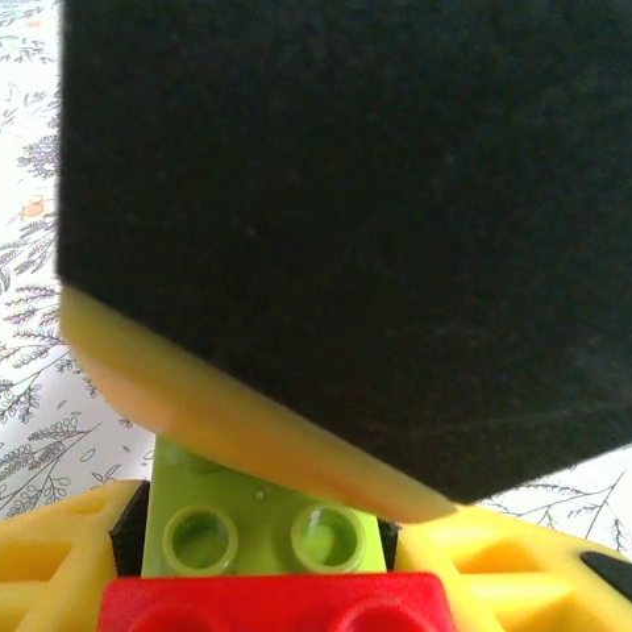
<question>Sweeping your gaze from the left side of the picture, which of the red two-by-two studded plastic brick at pixel (x=390, y=602) or the lime green lego brick at pixel (x=217, y=520) would you notice earlier?</question>
<answer>the lime green lego brick</answer>
<question>Which side edge, left or right, could the lime green lego brick at pixel (x=217, y=520) reach with the shorter sideways trip?</question>
<answer>left</answer>
